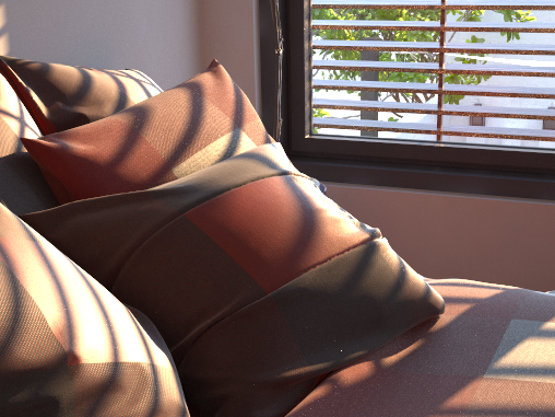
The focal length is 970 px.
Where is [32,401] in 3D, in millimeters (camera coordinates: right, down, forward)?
(-322, 252, 1249)

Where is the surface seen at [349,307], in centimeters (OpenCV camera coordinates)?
(13, 18, 172)

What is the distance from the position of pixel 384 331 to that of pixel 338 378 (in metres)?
0.17

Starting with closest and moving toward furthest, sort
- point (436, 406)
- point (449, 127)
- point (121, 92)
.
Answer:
point (436, 406) < point (121, 92) < point (449, 127)

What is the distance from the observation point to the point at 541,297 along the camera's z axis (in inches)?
81.8

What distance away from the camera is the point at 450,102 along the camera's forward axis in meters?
3.32

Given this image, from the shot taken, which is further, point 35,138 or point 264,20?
point 264,20

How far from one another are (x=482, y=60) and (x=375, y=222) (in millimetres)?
641

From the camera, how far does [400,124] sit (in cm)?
341

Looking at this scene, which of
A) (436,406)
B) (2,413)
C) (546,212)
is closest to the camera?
(2,413)

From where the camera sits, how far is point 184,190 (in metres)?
1.83

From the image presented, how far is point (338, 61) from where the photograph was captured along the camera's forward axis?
3.44 m

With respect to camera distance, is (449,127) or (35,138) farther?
(449,127)

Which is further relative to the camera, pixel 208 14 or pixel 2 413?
pixel 208 14

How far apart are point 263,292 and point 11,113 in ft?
2.35

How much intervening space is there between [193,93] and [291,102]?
4.21ft

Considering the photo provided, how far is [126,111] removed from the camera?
2118 millimetres

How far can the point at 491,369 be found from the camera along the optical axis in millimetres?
1706

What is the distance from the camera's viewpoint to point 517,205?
3.14 metres

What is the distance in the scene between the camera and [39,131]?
6.91 ft

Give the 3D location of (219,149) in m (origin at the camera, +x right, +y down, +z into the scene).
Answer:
(-0.13, -0.13, 2.15)

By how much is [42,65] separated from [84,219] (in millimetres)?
576

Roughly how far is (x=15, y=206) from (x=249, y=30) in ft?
5.55
